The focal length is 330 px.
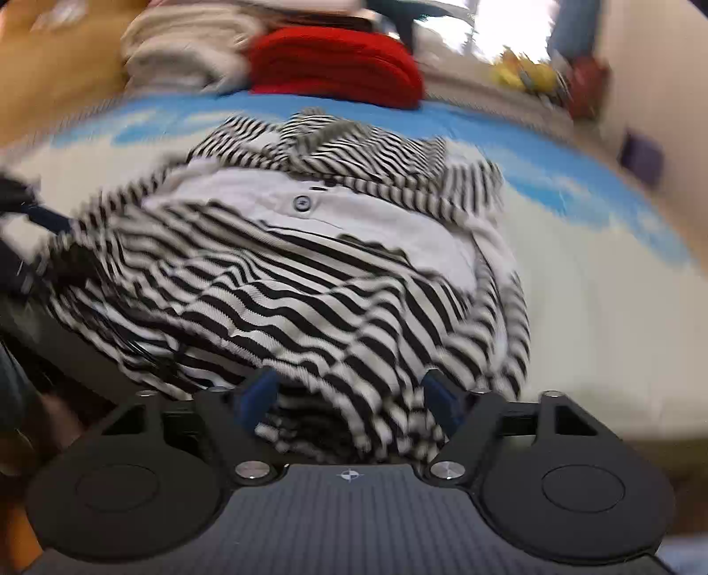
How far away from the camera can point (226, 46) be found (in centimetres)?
84.5

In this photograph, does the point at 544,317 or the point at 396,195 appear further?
the point at 396,195

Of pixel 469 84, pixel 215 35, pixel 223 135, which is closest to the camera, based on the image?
pixel 223 135

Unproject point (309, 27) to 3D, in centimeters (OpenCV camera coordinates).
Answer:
(-14.1, -92.3, 83.9)

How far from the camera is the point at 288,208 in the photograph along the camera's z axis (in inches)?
13.91

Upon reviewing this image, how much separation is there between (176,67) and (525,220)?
1229 millimetres

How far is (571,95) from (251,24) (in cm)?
147.0

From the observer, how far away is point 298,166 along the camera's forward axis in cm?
41.7

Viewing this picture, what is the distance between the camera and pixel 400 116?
34.14 inches

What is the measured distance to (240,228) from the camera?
0.307 m

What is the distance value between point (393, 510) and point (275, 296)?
0.197 metres

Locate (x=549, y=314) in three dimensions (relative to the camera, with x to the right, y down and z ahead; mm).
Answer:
(202, 17, 290)

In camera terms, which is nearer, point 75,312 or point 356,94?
point 75,312

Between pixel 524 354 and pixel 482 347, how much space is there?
4.2 centimetres

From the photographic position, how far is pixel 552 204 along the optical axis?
1.730ft

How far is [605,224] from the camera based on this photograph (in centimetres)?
51.7

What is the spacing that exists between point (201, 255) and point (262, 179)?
6.60 inches

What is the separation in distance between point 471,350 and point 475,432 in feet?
0.507

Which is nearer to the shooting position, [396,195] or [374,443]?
[374,443]

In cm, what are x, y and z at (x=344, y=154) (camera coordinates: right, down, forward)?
(-0.8, -20.4, 43.9)

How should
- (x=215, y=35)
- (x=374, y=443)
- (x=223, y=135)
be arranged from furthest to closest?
(x=215, y=35) → (x=223, y=135) → (x=374, y=443)

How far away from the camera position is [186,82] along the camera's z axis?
2.914 ft

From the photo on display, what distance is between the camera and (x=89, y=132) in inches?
25.26
